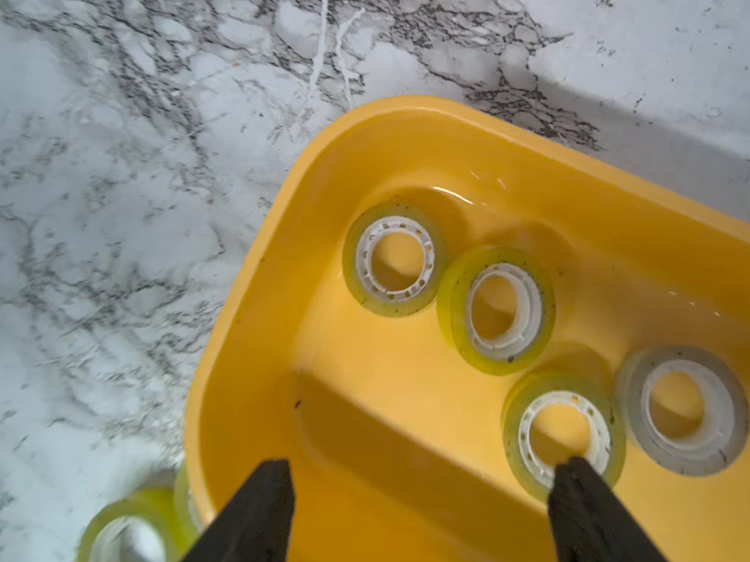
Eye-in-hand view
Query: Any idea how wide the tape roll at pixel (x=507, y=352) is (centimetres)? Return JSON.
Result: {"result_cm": 5.0}
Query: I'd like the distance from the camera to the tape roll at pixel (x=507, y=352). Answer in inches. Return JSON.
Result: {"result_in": 7.9}
